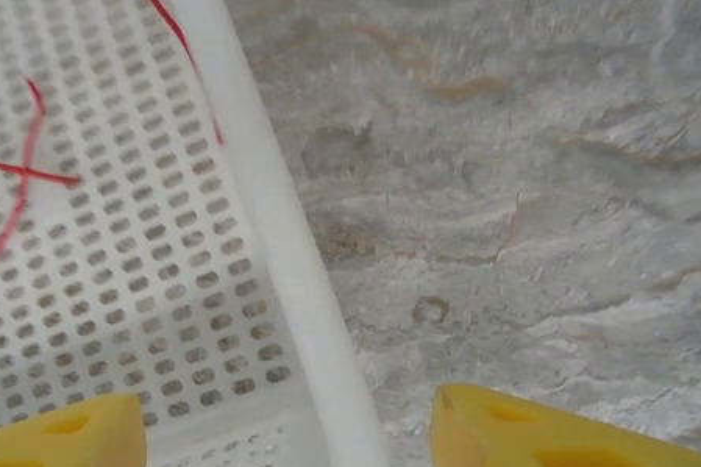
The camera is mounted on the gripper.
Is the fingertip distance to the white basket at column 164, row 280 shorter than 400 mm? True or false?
True.
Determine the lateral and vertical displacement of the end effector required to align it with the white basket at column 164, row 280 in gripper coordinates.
Left: 52 mm; down: 81 mm.
